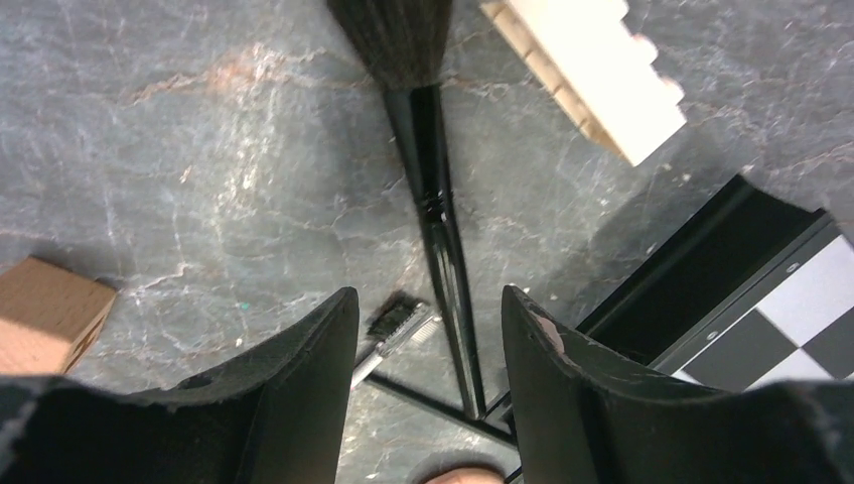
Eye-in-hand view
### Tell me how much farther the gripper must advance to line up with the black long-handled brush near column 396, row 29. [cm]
The black long-handled brush near column 396, row 29: 4.0 cm.

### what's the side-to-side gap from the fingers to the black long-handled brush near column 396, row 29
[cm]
Close to 0.8 cm to the left.

